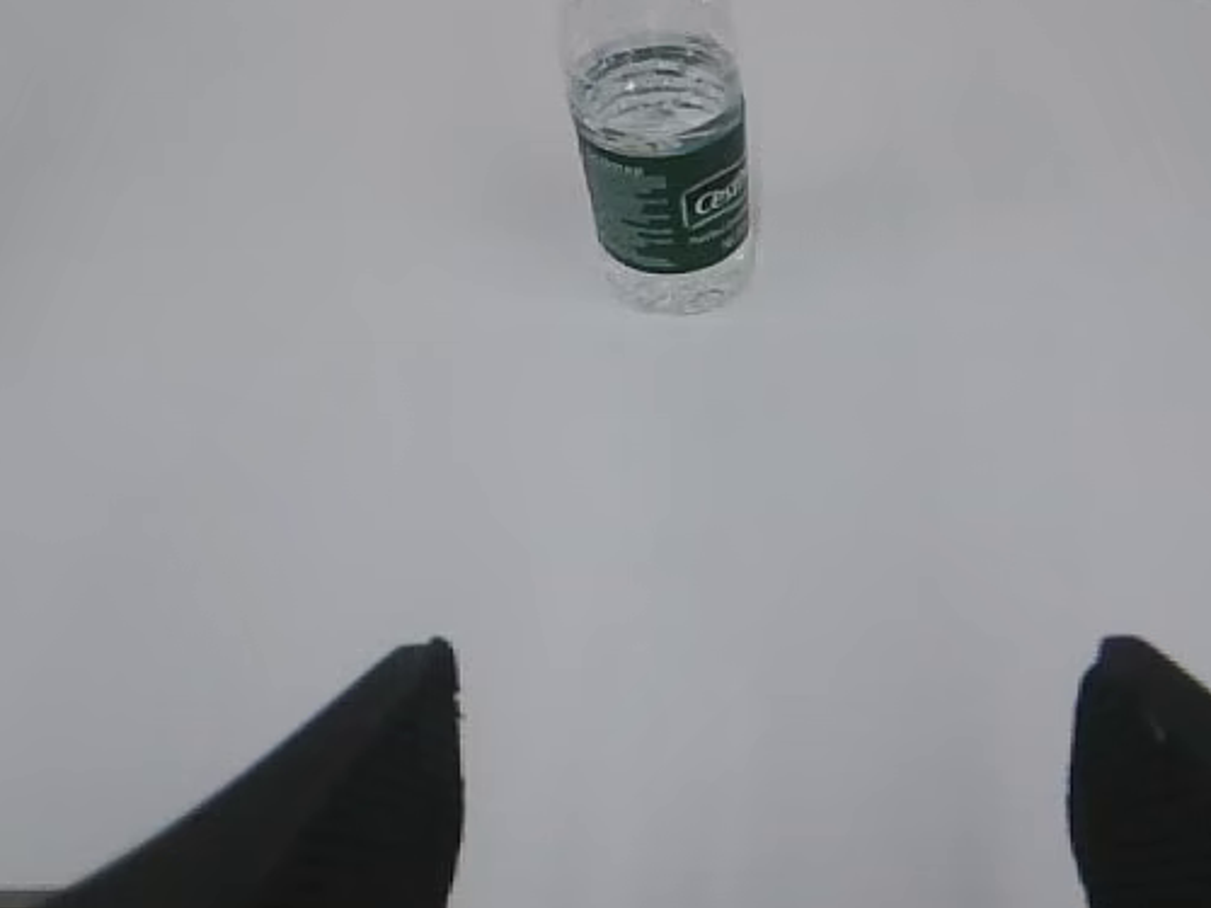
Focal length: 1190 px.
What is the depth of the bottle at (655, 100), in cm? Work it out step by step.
Real span ~ 5.7 cm
Endpoints: (571, 111), (741, 90)
Span in the image = sqrt((741 - 571)**2 + (111 - 90)**2) = 171 px
Distance = focal length * real span / span in the image = 1190 * 5.7 / 171 = 39.7 cm
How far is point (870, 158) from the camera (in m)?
0.507
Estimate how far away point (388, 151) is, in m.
0.517
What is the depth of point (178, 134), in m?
0.529
